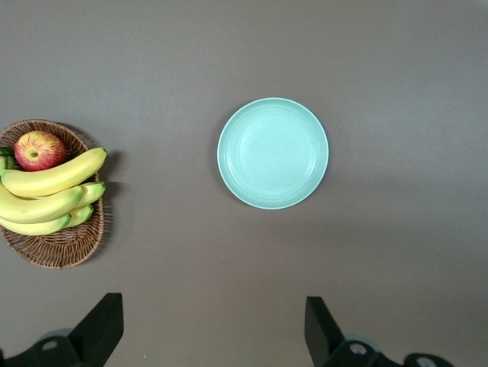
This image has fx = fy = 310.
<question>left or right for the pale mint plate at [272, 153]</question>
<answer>right</answer>
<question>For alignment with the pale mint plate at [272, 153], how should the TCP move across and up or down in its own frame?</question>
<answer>right by 8.0 centimetres, up by 10.4 centimetres</answer>
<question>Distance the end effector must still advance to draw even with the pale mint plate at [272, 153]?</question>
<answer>42.3 centimetres</answer>
